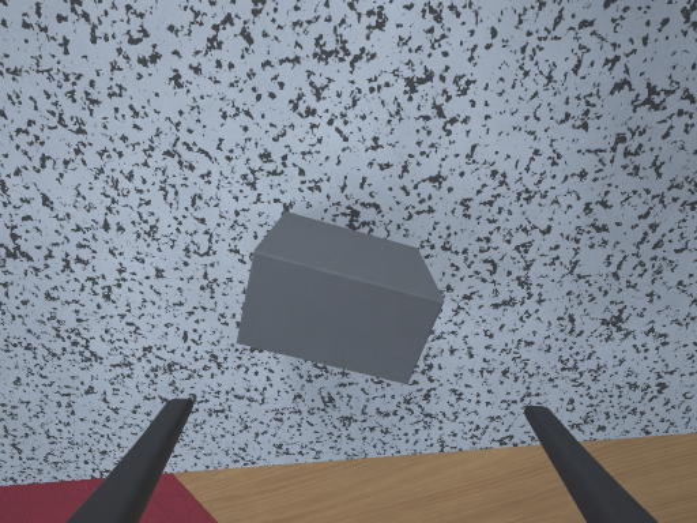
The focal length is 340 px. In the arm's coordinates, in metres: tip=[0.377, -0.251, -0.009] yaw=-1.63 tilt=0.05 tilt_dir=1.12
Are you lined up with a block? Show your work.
Block: pixel (339, 298)
Spot straight below the gripper: (360, 342)
Error right in the image ≈ -0.008 m
Error up in the image ≈ 0.018 m
Image right, in the arm's axes = (cos(yaw), sin(yaw)) = (cos(-1.63), sin(-1.63)) = (-0.059, -0.998)
Image up, in the arm's axes = (-sin(yaw), cos(yaw)) = (0.998, -0.059)
Move = error right * image right + error up * image up = -0.008 * (-0.059, -0.998) + 0.018 * (0.998, -0.059) = (0.018, 0.007) m
New position = tip + move = (0.377, -0.251) + (0.018, 0.007) = (0.395, -0.244) m
Distance to move = sqrt(0.018^2 + 0.007^2) = 0.019 m
Lined up (within 0.02 m)? 0.019 < 0.02, so yes
